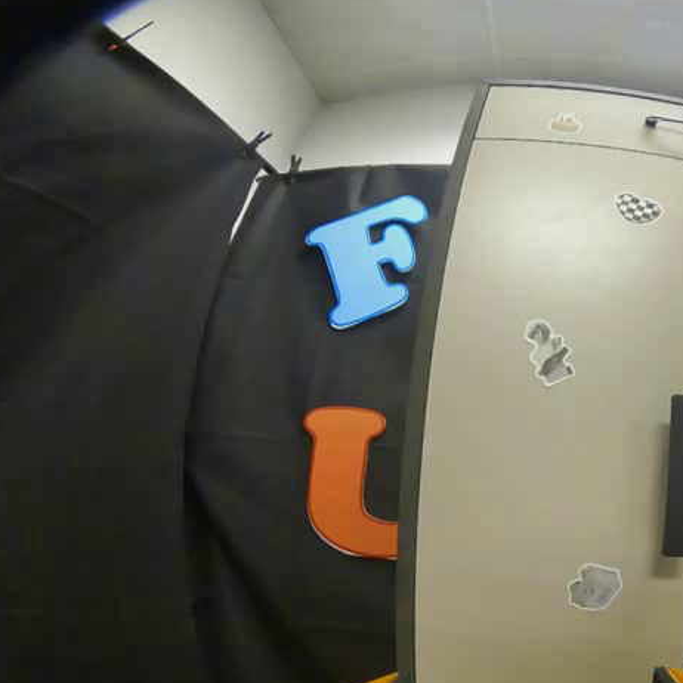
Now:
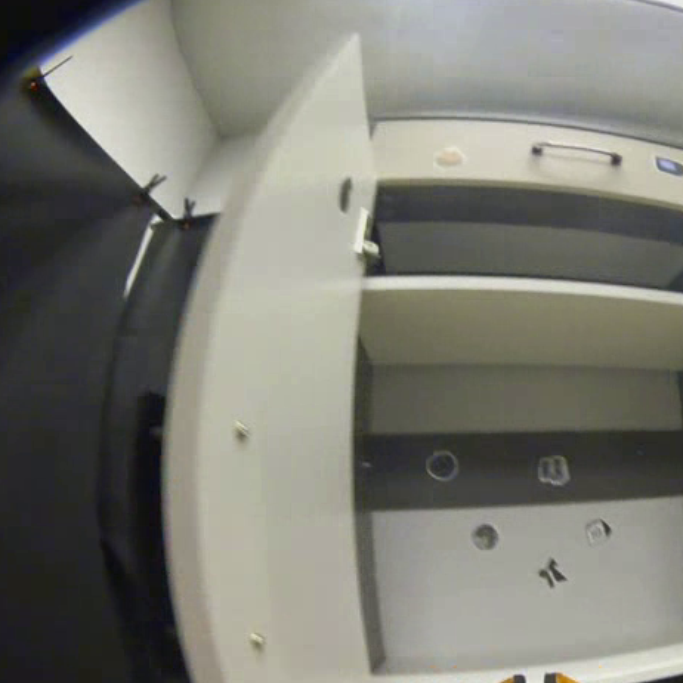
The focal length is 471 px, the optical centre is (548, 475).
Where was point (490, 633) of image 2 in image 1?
hidden
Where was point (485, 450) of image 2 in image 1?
hidden
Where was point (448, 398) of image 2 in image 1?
hidden
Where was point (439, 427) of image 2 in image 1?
hidden
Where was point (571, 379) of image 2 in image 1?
hidden
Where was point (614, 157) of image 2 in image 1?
out of view
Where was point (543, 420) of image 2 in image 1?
hidden
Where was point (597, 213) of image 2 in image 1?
out of view
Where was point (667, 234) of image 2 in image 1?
out of view
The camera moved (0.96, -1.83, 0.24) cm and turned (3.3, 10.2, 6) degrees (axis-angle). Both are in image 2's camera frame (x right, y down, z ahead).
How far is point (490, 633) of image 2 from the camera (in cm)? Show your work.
In image 1: hidden, so can't triangulate
Estimated depth ≈ 63.0 cm
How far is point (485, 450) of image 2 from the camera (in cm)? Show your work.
In image 1: hidden, so can't triangulate
Estimated depth ≈ 63.8 cm
